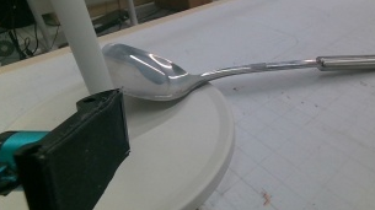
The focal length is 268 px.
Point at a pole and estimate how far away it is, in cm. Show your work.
Pixel: (69, 6)
Edges: (58, 18), (85, 6)
Span in the image = sqrt((85 - 58)^2 + (18 - 6)^2) = 30 px
Actual span ≈ 1.8 cm
Depth = focal length * actual span / span in the image = 268 * 1.8 / 30 = 16.1 cm
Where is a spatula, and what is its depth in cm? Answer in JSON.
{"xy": [153, 75], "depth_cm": 24.3}
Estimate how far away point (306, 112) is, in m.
0.269
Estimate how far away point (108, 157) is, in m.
0.078
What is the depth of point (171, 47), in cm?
40.3
